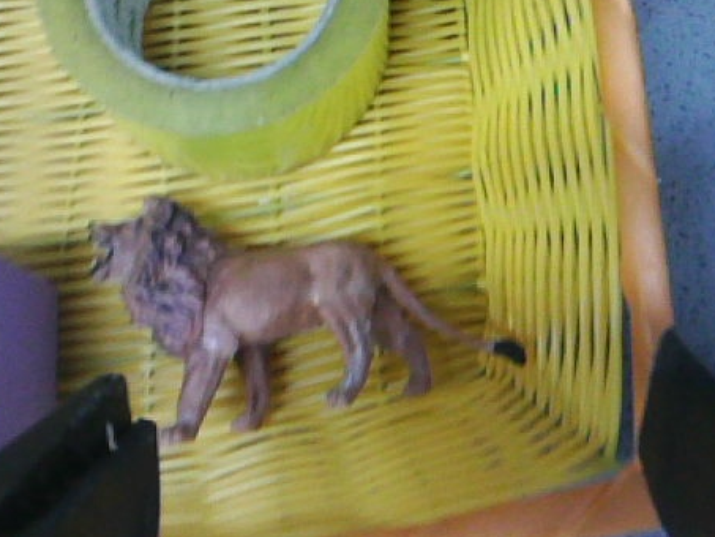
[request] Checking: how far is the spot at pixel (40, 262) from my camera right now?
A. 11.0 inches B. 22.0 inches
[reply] A
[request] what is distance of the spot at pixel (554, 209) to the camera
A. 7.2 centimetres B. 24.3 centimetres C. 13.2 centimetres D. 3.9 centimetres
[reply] B
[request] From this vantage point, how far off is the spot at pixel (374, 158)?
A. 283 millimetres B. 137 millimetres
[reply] A
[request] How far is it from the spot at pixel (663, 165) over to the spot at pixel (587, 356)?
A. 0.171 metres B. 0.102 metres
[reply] B
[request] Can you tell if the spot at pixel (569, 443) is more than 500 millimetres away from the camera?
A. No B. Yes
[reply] A
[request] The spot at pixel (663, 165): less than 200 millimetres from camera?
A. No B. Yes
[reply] A
